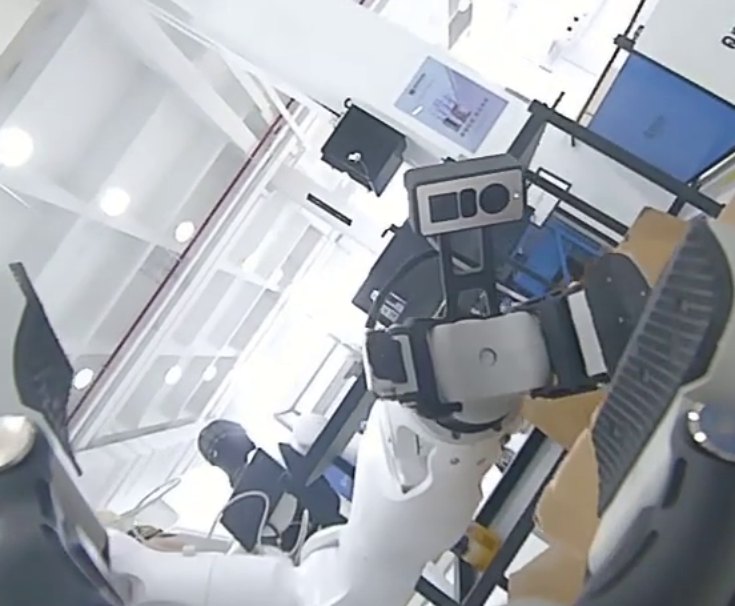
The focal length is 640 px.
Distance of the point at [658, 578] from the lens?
6.9 centimeters
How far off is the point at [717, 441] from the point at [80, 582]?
7.0 centimeters
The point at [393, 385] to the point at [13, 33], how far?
396.3 centimeters
